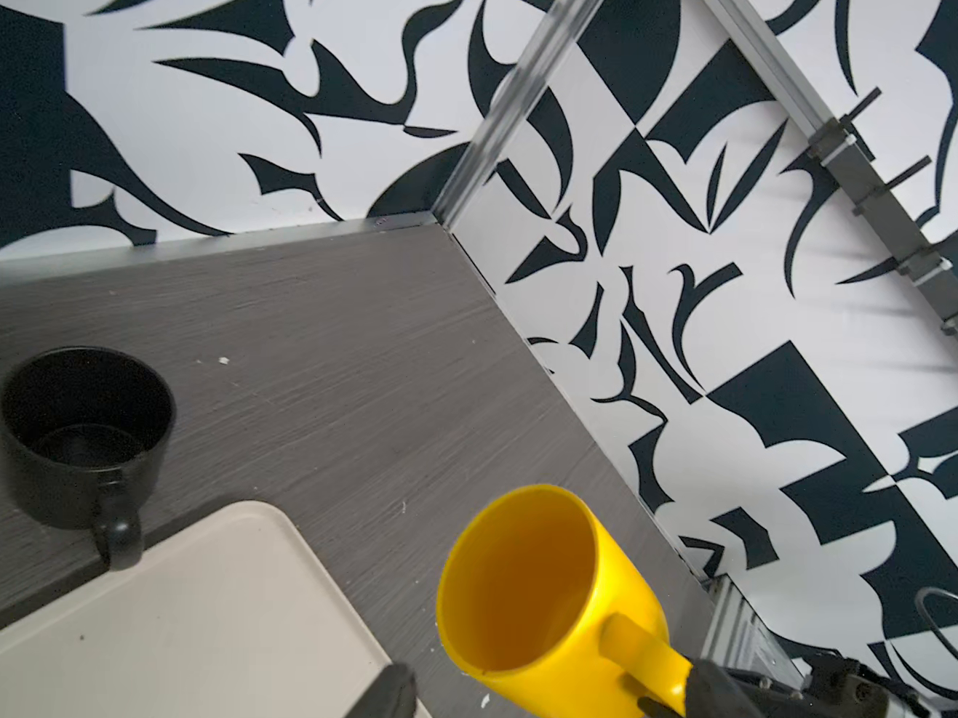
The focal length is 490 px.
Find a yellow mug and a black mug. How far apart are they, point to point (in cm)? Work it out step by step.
Yellow mug: at (569, 636), depth: about 17.4 cm
Black mug: at (84, 400), depth: about 34.0 cm
Offset in the image plane: about 34.1 cm
Depth offset = 34.0 - 17.4 = 16.6 cm
Distance = sqrt(offset in the image plane^2 + depth offset^2) = sqrt(34.1^2 + 16.6^2) = 37.9 cm
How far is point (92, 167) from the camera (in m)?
0.395
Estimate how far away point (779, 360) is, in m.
0.645
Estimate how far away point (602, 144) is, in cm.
66.1
